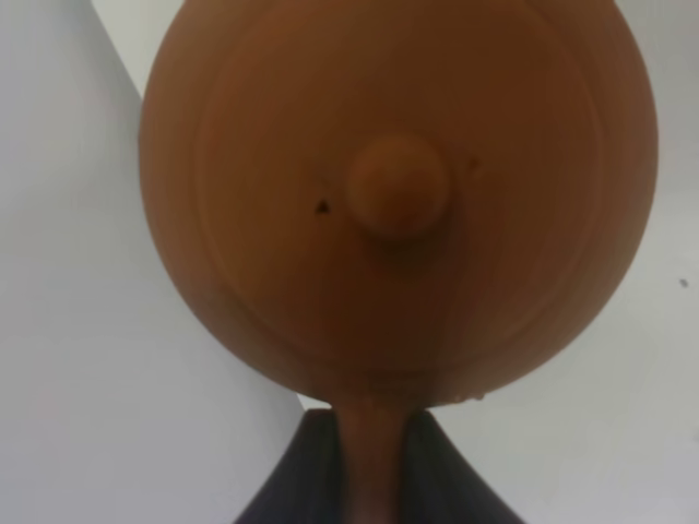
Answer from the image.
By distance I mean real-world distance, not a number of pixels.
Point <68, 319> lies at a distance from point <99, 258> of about 34 millimetres.
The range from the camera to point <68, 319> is 330 millimetres.
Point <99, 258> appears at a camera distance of 328 millimetres.
